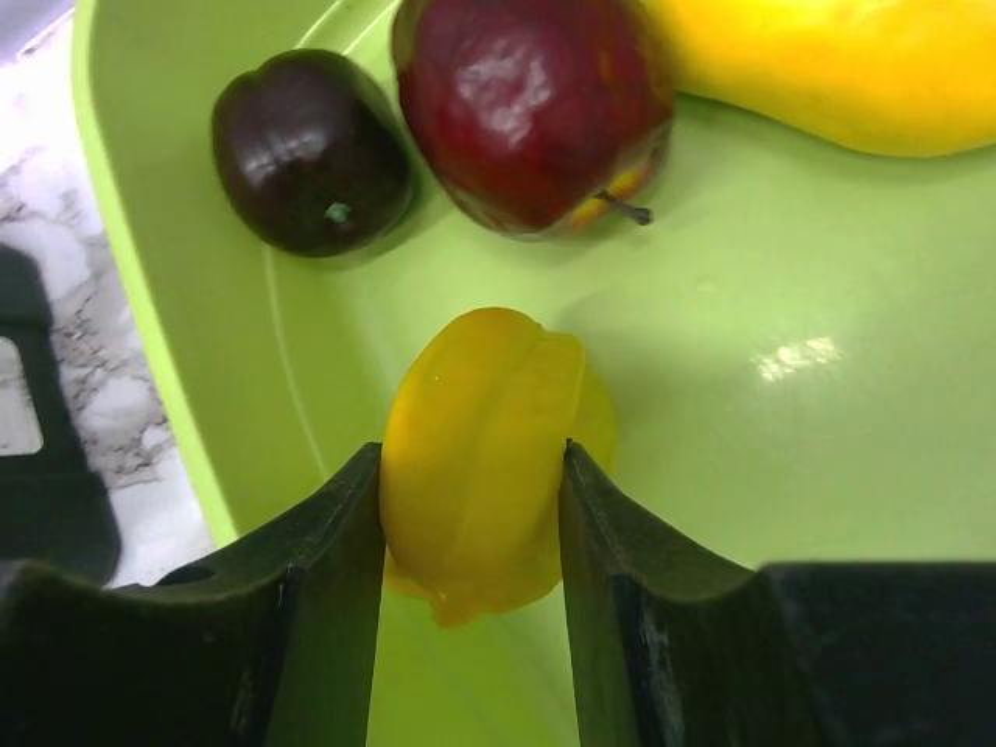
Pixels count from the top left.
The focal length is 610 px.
Say right or left: which way should the lime-green tray at [747, 469] move to be centred horizontally in this photo?
Answer: left
The location of the dark purple fruit at [313, 153]: how do I move the yellow-orange fruit at [825, 70] there, using the camera's left/right, up/down and forward/back? (Unit: inches) Roughly is fine. Positive means right and down and forward.
Answer: (-5, +0, +1)
Based on the photo, is the dark purple fruit at [313, 153] narrow enough to grip with fingers that open to 5 in? Answer yes or no.
Answer: yes
Getting the yellow ridged fruit at [484, 422] to the lime-green tray at [747, 469] means moving it which way on screen, right or left?
Answer: right
From the camera's view, to reach the dark red fruit at [529, 101], which way must the lime-green tray at [747, 469] travel horizontally?
Answer: left
Toward the yellow-orange fruit at [825, 70], does the lime-green tray at [747, 469] need to move up or down in the image?
Answer: up
To head to the yellow ridged fruit at [484, 422], should the yellow-orange fruit at [825, 70] move down or up in the image?
Answer: down
